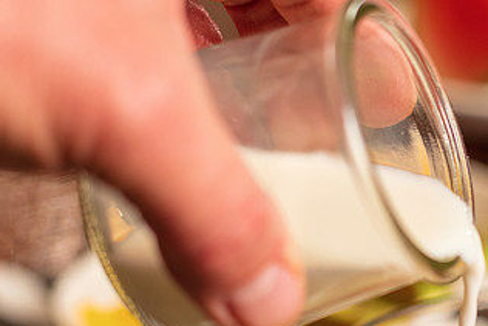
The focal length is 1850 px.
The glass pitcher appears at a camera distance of 38.1 centimeters.
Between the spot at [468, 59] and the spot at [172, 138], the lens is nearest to the spot at [172, 138].
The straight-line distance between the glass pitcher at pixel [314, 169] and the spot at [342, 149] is 1.1 centimeters.
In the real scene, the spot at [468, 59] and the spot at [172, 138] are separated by 39.8 centimeters, point to point.
